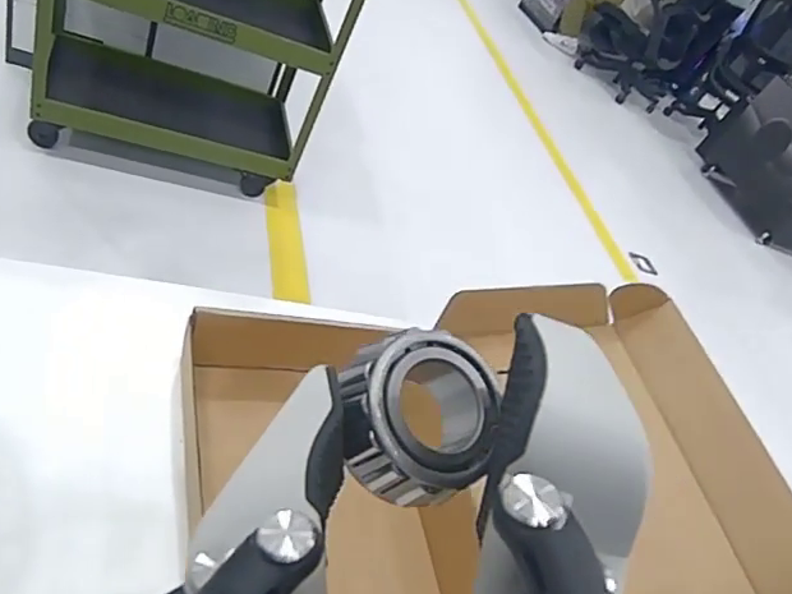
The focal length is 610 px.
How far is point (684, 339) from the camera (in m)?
0.576
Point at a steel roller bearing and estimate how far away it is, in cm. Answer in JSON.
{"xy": [406, 472], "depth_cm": 11.7}
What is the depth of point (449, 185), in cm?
204.1
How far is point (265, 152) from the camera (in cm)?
153.4
